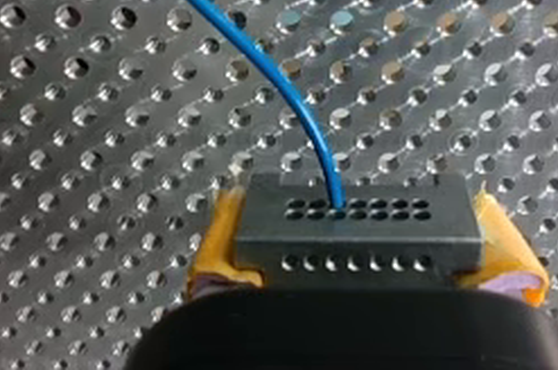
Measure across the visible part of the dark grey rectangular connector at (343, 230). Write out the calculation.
Real size: about 4.3 cm
Opposite edges: (238, 230), (477, 230)
Size in pixels = 477 - 238 = 239 px
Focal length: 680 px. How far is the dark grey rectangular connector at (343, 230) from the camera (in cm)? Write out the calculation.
Distance = focal length * real size / size in pixels = 680 * 4.3 / 239 = 12.2 cm
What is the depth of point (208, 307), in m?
0.086
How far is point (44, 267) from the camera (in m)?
0.300
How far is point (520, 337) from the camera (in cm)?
8.2
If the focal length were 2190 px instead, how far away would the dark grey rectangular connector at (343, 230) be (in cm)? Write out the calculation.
Distance = focal length * real size / size in pixels = 2190 * 4.3 / 239 = 39.4 cm
